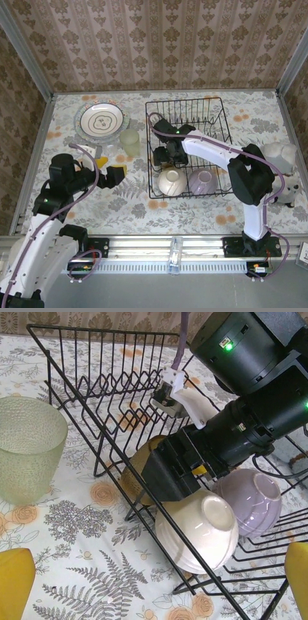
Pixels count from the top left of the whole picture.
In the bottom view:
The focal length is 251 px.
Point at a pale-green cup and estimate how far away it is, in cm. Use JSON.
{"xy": [22, 457], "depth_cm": 21.9}
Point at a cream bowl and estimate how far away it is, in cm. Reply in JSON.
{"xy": [199, 531], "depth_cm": 29.4}
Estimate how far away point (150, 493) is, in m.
0.26
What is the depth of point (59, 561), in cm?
28.4
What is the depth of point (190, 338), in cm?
86.5
